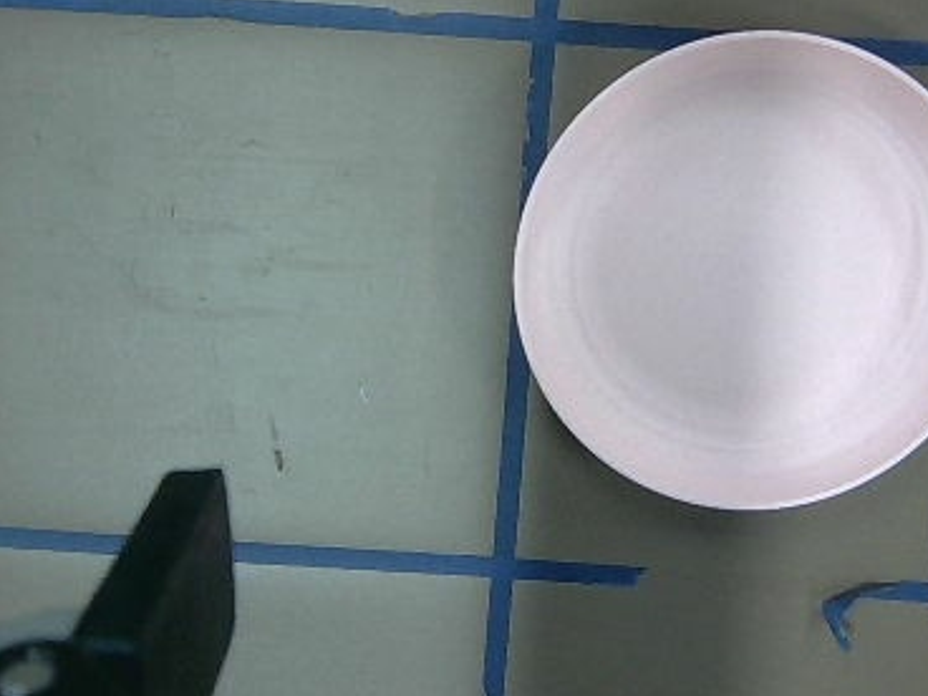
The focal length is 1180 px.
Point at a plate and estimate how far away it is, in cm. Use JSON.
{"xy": [755, 268], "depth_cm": 49.6}
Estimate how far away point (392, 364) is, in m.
0.508
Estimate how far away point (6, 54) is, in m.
0.484
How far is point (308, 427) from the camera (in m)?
0.513
